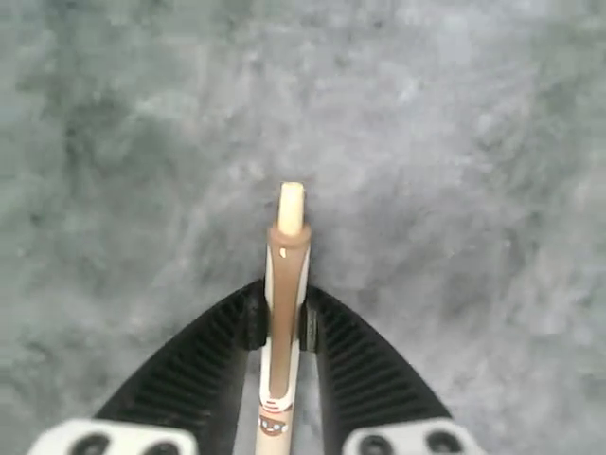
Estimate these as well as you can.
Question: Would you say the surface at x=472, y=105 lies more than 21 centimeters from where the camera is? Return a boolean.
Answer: false

